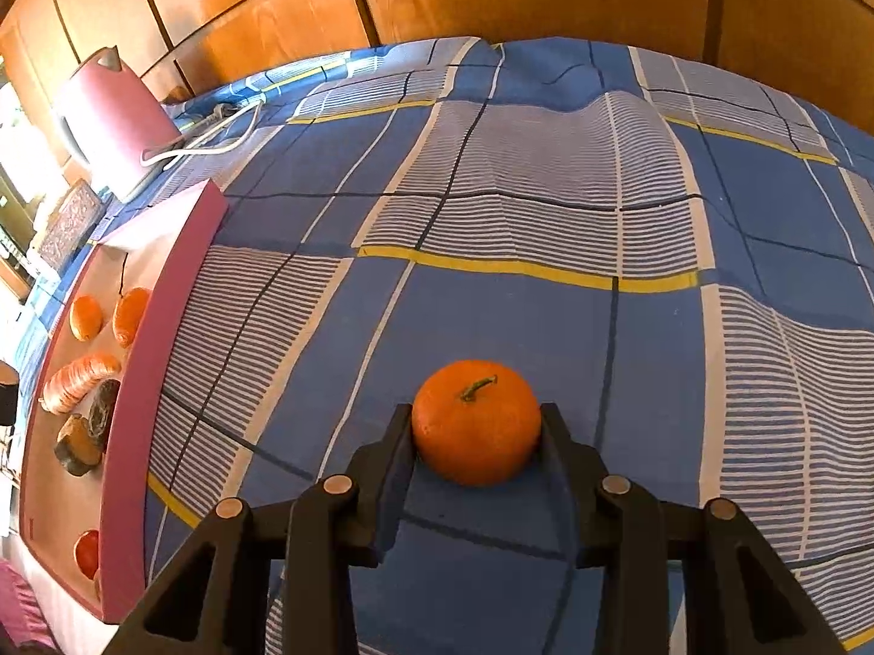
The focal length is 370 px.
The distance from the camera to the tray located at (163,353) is 15.8 centimetres.
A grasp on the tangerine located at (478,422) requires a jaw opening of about 3.9 centimetres.
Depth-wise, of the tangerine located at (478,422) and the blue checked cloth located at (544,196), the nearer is the tangerine.
